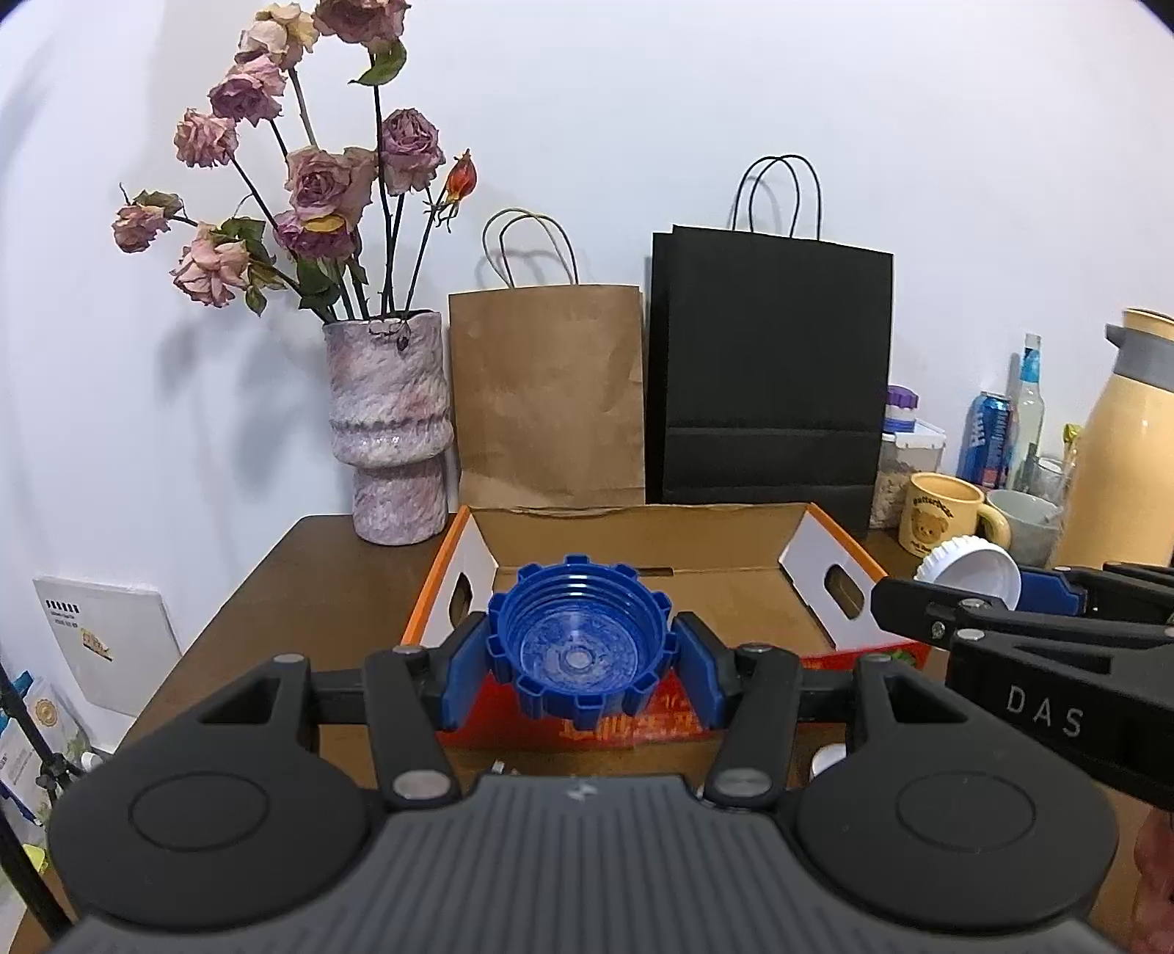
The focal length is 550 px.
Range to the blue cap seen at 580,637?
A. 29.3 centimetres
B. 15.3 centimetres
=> B. 15.3 centimetres
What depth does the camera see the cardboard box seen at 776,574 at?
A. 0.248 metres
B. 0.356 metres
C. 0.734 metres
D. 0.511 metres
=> D. 0.511 metres
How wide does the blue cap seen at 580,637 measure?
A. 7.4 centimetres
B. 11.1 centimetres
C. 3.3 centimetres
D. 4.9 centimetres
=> D. 4.9 centimetres
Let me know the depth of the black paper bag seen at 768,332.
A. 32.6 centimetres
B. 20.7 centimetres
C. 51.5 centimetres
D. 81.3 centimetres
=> C. 51.5 centimetres
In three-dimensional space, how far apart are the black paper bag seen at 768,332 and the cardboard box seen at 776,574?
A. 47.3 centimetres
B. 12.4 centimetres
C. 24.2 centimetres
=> C. 24.2 centimetres
